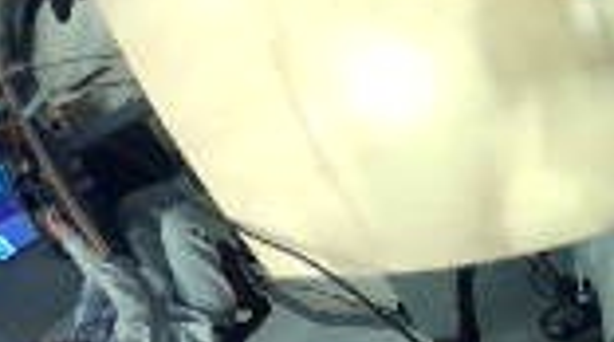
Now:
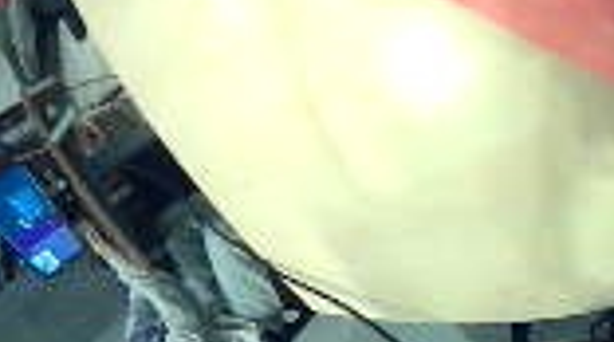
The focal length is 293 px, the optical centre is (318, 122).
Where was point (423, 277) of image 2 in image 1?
[370, 217]
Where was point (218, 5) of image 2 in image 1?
out of view
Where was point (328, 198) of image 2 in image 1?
[293, 140]
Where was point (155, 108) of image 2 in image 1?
[148, 69]
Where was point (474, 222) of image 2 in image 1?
[409, 153]
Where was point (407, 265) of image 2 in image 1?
[356, 205]
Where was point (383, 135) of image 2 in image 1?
[340, 77]
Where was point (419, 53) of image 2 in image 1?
[367, 12]
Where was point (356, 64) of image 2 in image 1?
[323, 21]
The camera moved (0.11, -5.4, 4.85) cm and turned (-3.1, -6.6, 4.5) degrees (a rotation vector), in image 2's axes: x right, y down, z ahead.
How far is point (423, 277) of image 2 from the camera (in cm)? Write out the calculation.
Same point in image 1: (370, 217)
Lens distortion: too large to triangulate
Depth by eye ≈ 20.8 cm
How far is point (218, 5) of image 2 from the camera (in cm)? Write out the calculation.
Same point in image 1: out of view, so can't triangulate
Depth by eye ≈ 17.1 cm
